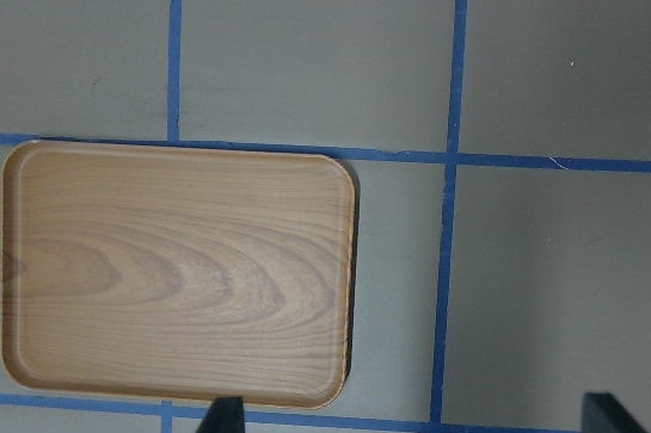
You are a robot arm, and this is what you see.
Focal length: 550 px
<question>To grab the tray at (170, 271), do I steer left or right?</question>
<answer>left</answer>
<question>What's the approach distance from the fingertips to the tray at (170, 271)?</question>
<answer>33.2 cm</answer>
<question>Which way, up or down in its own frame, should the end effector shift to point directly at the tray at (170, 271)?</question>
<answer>down</answer>
